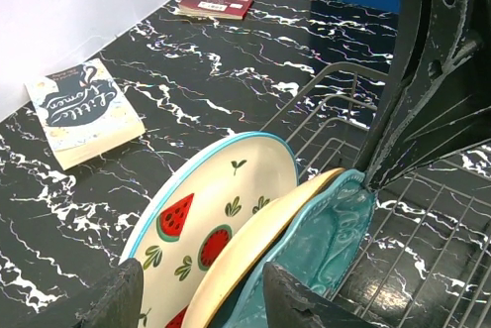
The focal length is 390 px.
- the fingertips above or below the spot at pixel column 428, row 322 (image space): above
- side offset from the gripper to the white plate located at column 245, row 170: right 2.8 cm
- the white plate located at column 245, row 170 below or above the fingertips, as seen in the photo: above
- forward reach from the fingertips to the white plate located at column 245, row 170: 13.1 cm
